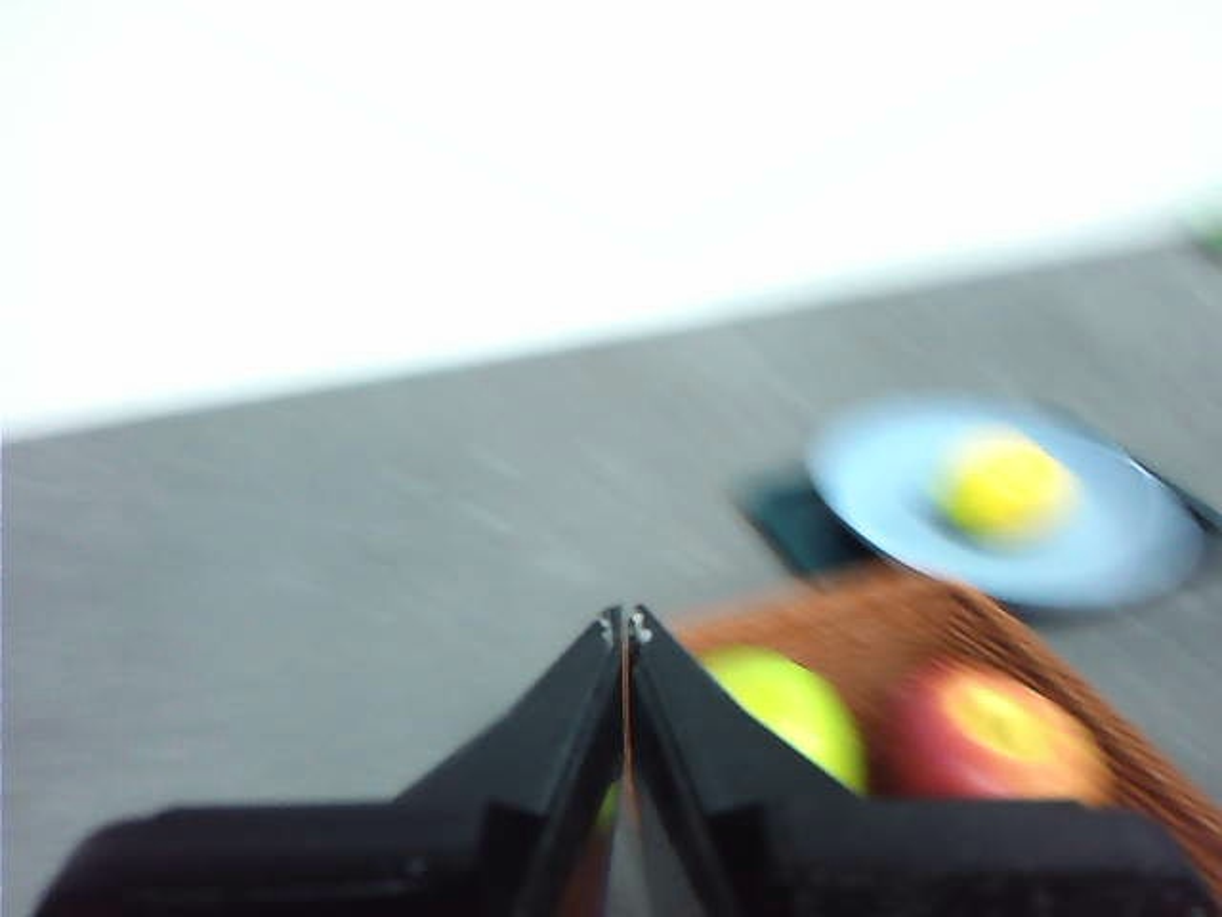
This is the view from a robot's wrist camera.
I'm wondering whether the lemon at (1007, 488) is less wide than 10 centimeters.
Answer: Yep.
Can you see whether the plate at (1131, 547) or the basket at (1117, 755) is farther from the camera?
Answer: The plate.
